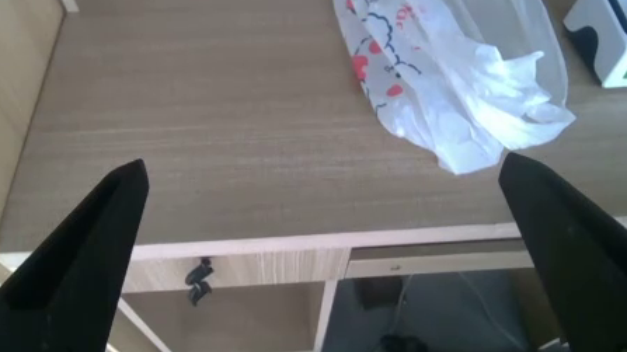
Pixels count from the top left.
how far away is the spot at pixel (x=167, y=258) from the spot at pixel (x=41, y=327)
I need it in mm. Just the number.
326

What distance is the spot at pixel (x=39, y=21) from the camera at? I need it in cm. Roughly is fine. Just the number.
48

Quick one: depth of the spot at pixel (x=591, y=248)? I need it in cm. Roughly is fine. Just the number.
9

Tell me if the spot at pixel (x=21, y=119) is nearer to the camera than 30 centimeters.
No.

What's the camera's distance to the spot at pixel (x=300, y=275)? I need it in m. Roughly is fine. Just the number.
0.50

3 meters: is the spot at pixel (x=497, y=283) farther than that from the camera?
No.

